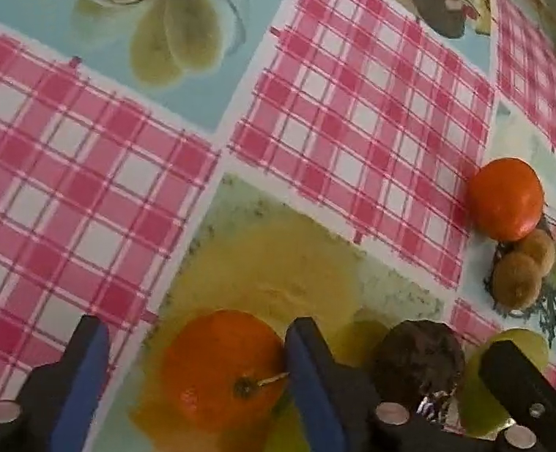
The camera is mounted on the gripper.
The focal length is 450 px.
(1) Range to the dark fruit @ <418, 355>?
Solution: Roughly 14.3 centimetres from the viewpoint.
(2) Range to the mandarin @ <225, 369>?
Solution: Roughly 11.4 centimetres from the viewpoint.
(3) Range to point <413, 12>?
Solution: Roughly 21.5 centimetres from the viewpoint.
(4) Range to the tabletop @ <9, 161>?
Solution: Roughly 12.2 centimetres from the viewpoint.
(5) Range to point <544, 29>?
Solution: Roughly 30.2 centimetres from the viewpoint.
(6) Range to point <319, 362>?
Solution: Roughly 9.9 centimetres from the viewpoint.
